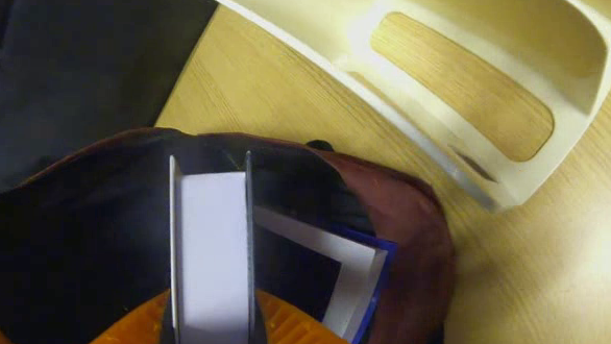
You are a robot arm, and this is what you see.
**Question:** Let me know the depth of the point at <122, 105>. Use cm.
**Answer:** 46.4

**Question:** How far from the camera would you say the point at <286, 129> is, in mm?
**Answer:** 371

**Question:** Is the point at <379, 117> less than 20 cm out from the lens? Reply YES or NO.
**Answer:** NO

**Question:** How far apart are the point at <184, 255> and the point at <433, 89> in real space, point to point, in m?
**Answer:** 0.231

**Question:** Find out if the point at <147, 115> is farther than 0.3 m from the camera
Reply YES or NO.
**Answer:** YES

